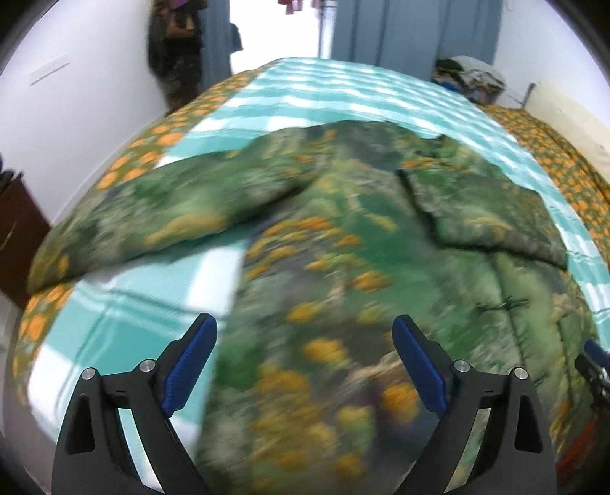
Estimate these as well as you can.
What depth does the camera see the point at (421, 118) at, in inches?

21.0 inches.

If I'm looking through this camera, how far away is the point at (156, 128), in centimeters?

Estimated at 37.9 centimeters.

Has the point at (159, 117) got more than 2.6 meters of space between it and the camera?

no

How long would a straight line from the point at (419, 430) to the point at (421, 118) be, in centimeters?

About 70.8 centimeters, straight-line.

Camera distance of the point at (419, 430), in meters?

Roughly 0.107 meters.

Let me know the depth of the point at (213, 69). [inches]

Roughly 65.5 inches from the viewpoint.

